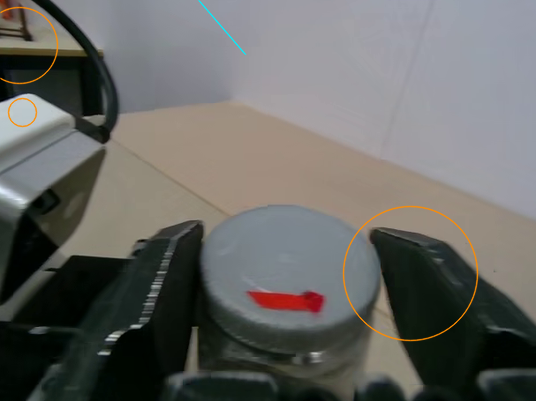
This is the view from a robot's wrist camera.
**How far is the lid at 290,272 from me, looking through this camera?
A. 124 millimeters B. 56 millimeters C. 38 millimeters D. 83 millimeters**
D

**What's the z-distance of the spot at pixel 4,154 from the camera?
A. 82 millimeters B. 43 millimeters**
A

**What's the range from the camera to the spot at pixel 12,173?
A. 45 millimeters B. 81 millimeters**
B

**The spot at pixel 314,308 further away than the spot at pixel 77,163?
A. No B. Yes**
A

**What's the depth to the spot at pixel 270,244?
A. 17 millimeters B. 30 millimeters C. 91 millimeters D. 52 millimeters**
C

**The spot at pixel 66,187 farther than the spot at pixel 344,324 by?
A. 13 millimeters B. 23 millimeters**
B

